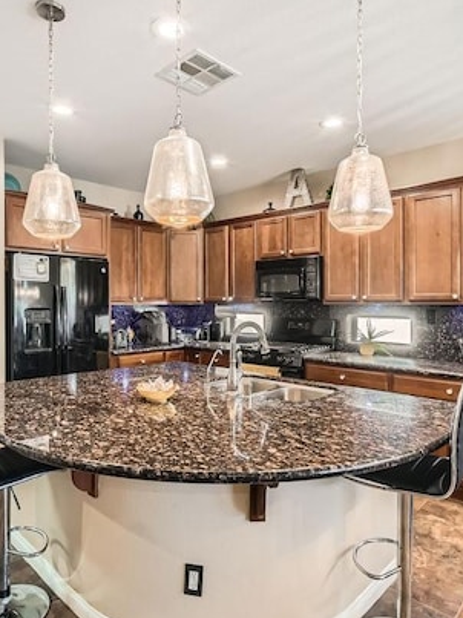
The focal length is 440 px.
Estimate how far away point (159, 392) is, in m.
1.99
